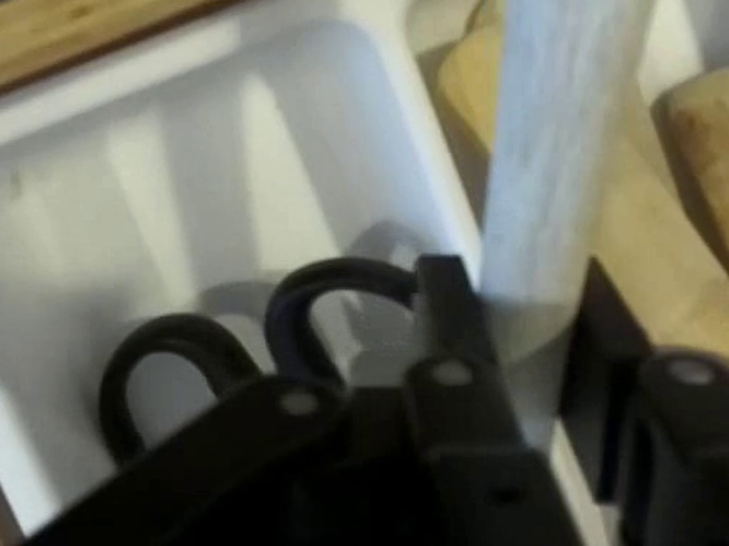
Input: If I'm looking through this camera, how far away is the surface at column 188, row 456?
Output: 0.111 metres.
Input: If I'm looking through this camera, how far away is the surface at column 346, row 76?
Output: 0.216 metres.
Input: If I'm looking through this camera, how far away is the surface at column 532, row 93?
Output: 0.123 metres.
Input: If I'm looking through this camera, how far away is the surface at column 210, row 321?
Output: 0.234 metres.
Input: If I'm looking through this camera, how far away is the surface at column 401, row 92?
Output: 0.202 metres.
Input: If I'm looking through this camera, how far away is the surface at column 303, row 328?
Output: 0.232 metres.
